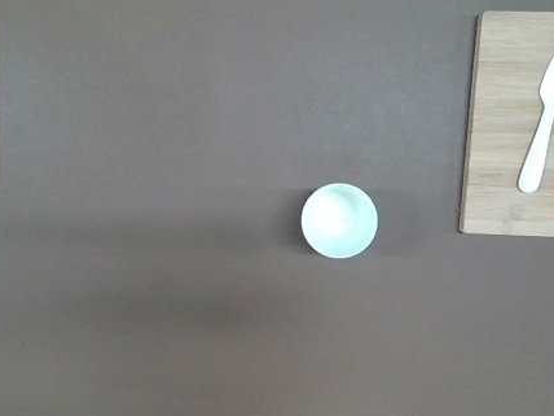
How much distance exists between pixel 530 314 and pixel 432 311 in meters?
0.115

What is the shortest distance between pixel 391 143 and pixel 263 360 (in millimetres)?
302

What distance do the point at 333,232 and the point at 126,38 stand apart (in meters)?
0.322

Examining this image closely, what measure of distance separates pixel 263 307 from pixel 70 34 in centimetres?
38.6

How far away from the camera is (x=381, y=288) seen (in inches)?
23.32

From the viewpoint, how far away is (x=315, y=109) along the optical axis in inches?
22.81

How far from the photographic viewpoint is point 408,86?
0.572m

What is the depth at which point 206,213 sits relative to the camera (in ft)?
1.954

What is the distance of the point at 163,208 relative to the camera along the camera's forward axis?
1.961ft

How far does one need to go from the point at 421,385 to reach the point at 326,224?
0.767 feet

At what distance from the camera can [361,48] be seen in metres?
0.570

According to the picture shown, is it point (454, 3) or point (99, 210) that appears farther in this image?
point (99, 210)

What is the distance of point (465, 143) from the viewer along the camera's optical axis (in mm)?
573

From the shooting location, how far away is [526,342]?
58.8cm

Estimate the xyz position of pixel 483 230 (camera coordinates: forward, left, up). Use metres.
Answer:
(0.566, -0.235, -0.025)

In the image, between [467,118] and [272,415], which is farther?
[272,415]

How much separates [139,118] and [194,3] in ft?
0.466

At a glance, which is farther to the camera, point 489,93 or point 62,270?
point 62,270

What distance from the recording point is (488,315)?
0.588 meters

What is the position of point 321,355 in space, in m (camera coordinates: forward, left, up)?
(0.603, -0.055, -0.182)

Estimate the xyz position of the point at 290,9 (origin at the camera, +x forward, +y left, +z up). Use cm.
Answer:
(57.1, -1.5, 21.7)
